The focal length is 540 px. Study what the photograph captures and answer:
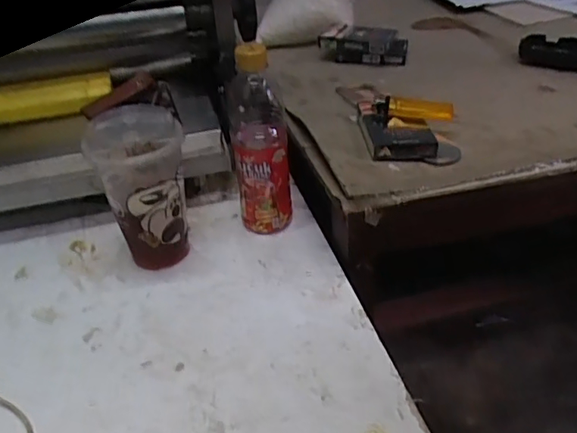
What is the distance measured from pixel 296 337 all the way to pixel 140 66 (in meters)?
0.407

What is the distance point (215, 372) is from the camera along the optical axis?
43.6cm

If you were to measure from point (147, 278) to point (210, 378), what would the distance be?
5.73 inches

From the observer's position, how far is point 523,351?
1347 millimetres

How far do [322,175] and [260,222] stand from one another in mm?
106

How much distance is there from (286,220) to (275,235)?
0.80 inches

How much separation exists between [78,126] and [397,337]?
35.47 inches

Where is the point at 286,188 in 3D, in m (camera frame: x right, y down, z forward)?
(-0.002, -0.030, 0.562)

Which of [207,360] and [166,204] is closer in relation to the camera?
[207,360]

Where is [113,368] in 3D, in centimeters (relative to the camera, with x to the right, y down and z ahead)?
(-14.5, 12.6, 44.8)

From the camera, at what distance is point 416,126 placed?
1.842 feet

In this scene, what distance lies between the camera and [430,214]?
506 millimetres

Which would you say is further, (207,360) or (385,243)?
(385,243)

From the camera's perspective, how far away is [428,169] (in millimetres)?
512

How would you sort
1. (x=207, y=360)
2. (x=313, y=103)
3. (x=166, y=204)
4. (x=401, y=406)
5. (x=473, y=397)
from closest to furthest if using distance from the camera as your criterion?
1. (x=401, y=406)
2. (x=207, y=360)
3. (x=166, y=204)
4. (x=313, y=103)
5. (x=473, y=397)

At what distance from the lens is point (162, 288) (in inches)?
20.46

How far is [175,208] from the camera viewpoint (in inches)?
20.07

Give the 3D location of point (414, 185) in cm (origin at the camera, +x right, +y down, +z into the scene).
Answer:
(11.3, -2.8, 48.3)

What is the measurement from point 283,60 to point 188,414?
0.542 m

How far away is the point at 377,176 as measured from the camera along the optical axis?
0.496 m

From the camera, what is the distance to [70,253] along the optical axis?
0.584 m

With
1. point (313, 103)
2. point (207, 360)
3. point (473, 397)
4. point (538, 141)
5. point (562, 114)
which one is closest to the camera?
point (207, 360)

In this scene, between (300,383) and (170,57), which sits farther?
(170,57)
